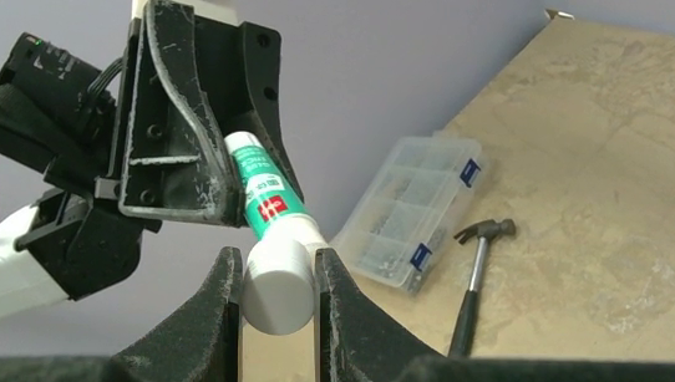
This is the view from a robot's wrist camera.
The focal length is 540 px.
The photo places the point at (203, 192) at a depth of 7.9 inches.
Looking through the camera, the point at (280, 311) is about 5.4 inches away.
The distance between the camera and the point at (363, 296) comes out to 4.5 inches.
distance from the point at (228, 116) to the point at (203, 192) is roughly 2.1 inches
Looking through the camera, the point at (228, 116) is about 9.5 inches away.
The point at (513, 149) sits 26.5 inches from the camera.
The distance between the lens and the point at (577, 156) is 23.9 inches.
